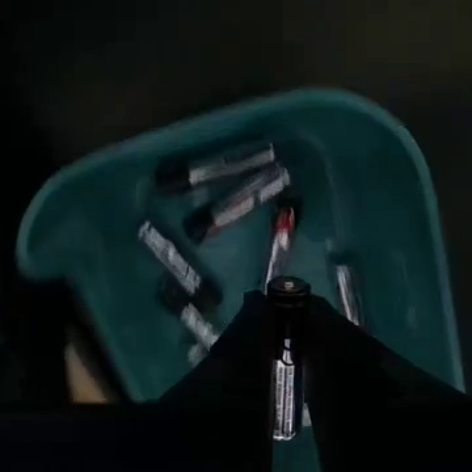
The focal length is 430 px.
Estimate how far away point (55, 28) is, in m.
0.145
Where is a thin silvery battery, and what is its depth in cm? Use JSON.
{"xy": [202, 289], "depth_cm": 16.9}
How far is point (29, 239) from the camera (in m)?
0.121
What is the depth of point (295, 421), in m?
0.097
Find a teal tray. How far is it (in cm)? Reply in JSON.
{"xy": [74, 247], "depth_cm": 13.7}
